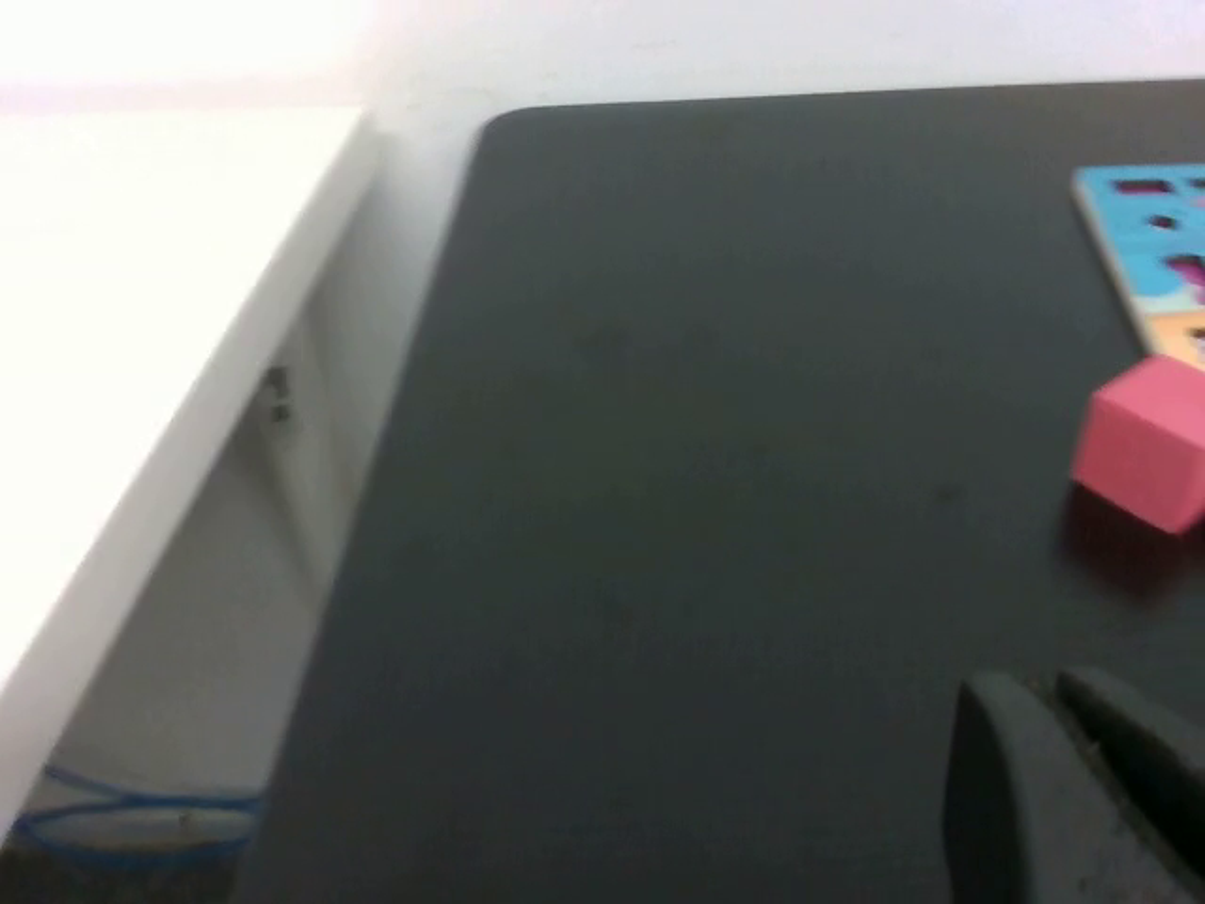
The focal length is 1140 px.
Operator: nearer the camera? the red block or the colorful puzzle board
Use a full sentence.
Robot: Of the colorful puzzle board and the red block, the one nearer the lens is the red block.
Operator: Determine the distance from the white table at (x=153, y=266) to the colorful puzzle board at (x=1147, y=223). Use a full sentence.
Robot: The segment joining the white table at (x=153, y=266) and the colorful puzzle board at (x=1147, y=223) has a length of 43.6 cm.
